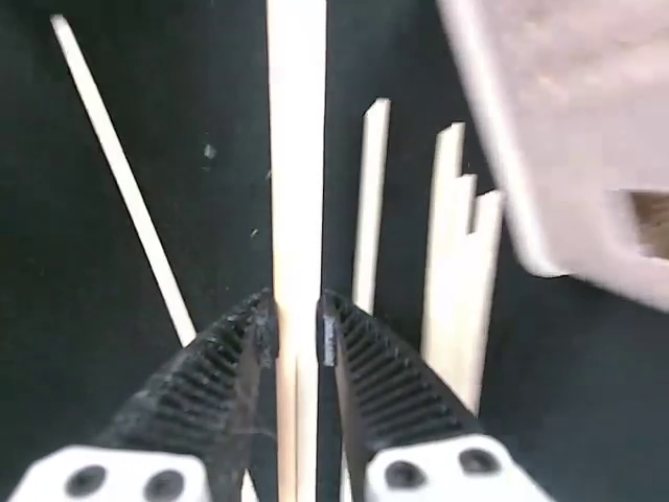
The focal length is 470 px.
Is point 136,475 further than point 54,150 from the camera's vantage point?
No

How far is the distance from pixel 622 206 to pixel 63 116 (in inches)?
7.14

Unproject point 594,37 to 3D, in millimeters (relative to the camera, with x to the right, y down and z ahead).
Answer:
(68, -54, 123)

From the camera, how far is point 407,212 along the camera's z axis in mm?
185

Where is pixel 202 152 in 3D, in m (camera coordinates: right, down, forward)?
(-0.045, -0.033, 0.170)

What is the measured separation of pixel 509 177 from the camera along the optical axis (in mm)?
187

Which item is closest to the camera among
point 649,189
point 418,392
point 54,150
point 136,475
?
point 136,475

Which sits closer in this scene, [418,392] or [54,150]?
[418,392]

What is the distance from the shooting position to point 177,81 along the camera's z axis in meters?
0.16

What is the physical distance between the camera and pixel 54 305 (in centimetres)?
17.4

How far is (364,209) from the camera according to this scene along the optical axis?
0.591ft

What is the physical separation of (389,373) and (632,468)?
0.666ft

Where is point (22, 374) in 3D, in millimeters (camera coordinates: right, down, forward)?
(-114, 49, 178)

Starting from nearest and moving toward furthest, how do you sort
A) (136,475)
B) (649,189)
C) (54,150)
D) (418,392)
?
(136,475) → (418,392) → (649,189) → (54,150)

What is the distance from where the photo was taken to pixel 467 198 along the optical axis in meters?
0.19

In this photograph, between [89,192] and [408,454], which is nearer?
[408,454]

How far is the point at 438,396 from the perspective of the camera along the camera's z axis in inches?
3.66

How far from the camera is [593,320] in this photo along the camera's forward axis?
0.21 m

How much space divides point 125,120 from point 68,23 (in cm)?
3.4

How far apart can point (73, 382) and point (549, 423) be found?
202 mm

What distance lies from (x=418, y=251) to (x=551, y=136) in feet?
0.21

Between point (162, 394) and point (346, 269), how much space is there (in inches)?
4.14

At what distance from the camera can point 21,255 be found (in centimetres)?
16.9
